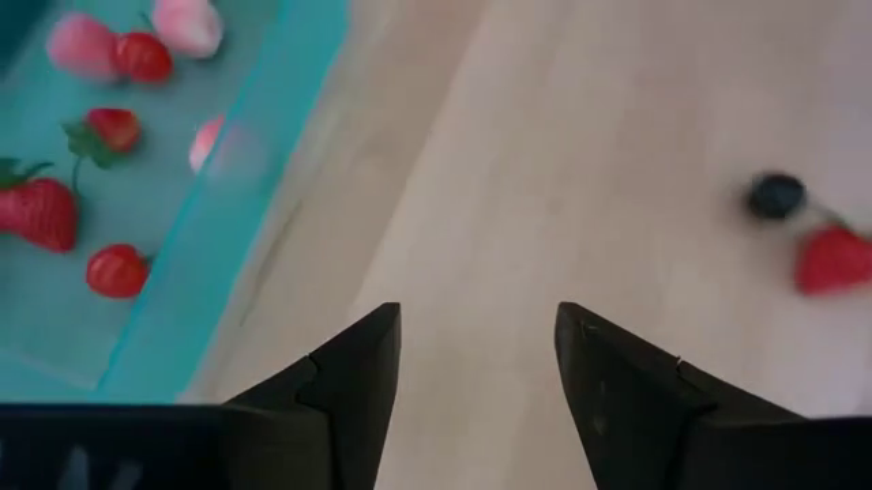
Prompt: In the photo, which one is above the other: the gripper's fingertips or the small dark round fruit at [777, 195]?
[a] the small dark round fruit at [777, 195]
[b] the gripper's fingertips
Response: [a] the small dark round fruit at [777, 195]

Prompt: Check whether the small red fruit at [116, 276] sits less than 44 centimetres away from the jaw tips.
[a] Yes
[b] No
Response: [a] Yes

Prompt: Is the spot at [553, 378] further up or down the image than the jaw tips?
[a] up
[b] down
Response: [b] down

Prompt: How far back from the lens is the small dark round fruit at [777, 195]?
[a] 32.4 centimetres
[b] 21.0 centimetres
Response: [b] 21.0 centimetres

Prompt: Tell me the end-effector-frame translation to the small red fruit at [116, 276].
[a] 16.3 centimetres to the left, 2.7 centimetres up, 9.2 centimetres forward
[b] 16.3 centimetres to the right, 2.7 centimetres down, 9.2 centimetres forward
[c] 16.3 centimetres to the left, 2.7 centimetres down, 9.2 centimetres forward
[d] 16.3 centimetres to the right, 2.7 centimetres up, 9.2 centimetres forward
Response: [c] 16.3 centimetres to the left, 2.7 centimetres down, 9.2 centimetres forward

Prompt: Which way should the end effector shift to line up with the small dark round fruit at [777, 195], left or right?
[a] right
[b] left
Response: [a] right

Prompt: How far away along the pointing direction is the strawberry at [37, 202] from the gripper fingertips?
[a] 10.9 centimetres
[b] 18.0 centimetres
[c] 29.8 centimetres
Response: [a] 10.9 centimetres

